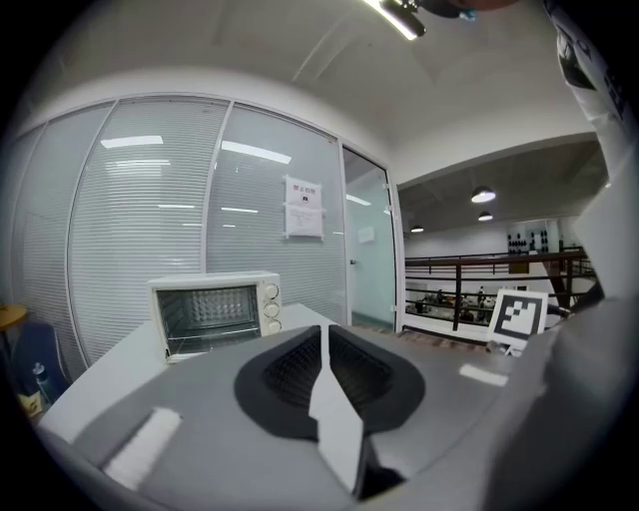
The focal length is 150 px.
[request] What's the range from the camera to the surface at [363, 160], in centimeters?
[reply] 171.3 centimeters
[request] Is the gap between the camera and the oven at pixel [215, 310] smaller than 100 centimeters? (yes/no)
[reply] yes
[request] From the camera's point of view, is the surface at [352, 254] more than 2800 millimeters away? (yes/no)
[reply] no
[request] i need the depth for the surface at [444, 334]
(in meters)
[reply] 1.369 meters
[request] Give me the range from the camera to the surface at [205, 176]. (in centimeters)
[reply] 74.8 centimeters
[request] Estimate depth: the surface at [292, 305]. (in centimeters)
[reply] 98.5 centimeters
